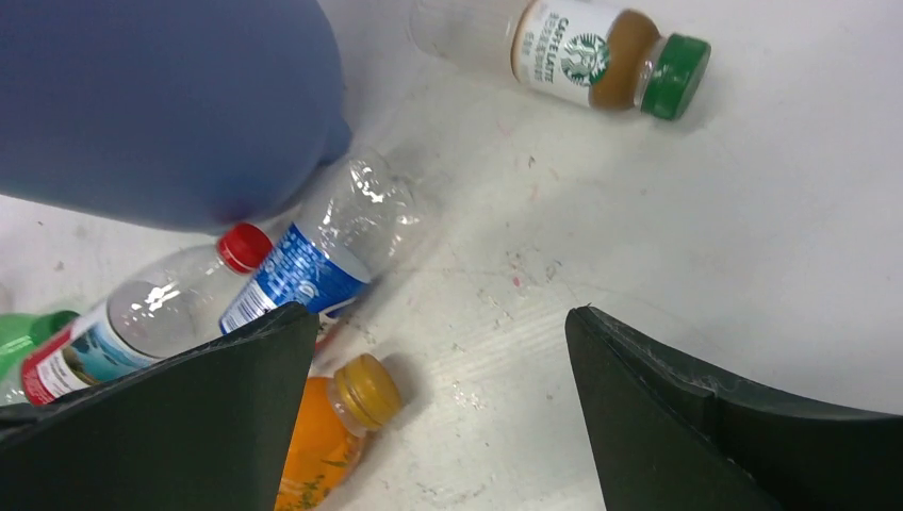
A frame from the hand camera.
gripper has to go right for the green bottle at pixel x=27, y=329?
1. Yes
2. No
2
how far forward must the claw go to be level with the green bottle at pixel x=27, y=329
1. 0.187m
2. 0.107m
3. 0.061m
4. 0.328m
2
